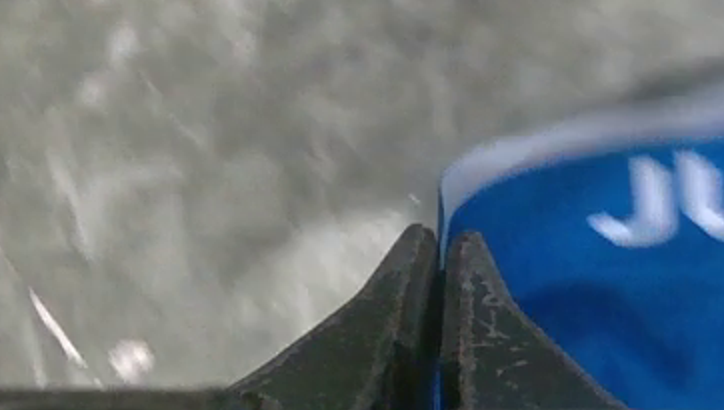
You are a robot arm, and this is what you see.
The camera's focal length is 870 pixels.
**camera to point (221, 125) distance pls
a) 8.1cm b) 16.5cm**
b) 16.5cm

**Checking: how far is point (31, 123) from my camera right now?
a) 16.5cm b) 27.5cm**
a) 16.5cm

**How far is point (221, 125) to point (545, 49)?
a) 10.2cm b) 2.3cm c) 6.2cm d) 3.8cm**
c) 6.2cm

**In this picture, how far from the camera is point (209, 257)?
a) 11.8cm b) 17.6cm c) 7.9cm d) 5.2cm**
b) 17.6cm

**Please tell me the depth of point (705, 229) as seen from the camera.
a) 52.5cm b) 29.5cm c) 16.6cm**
c) 16.6cm

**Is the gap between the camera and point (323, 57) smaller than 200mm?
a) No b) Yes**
b) Yes

